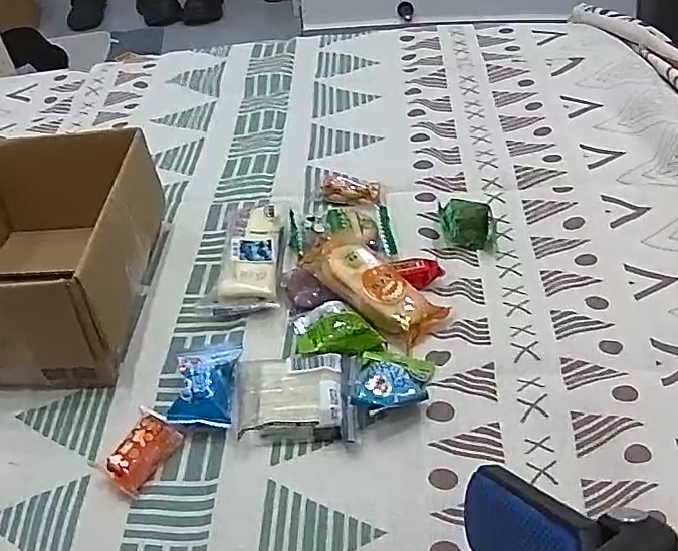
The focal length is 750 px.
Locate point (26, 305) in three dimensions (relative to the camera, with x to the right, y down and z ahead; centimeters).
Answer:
(-19.4, 1.9, 44.0)

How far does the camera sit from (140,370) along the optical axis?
1.678 ft

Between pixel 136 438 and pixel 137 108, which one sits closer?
pixel 136 438

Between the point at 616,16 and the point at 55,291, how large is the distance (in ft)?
2.464

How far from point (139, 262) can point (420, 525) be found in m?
0.286

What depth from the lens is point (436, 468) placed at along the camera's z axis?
439 millimetres

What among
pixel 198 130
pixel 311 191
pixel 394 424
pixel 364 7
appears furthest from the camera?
pixel 364 7

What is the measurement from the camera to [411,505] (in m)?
0.422

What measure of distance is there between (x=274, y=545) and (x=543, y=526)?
0.334 metres

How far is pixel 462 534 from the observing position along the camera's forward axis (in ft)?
1.333

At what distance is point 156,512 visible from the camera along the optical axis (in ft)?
1.404

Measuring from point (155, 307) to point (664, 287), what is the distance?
38.9 centimetres

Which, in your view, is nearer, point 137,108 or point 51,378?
point 51,378

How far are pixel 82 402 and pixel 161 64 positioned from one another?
1.787ft

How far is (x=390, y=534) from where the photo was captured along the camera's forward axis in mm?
411

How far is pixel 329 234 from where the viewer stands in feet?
1.911

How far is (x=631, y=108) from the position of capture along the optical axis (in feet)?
2.257

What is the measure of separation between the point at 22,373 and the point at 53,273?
12.3 centimetres

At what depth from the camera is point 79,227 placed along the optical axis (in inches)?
25.17

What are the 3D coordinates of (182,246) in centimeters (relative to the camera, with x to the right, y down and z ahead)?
(-13.0, -2.5, 61.7)

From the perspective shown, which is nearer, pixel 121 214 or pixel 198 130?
pixel 121 214

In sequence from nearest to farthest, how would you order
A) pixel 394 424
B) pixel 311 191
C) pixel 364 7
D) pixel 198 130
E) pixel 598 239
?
pixel 394 424 → pixel 598 239 → pixel 311 191 → pixel 198 130 → pixel 364 7

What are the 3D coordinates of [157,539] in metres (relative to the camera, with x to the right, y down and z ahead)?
(-0.104, 0.157, 0.416)
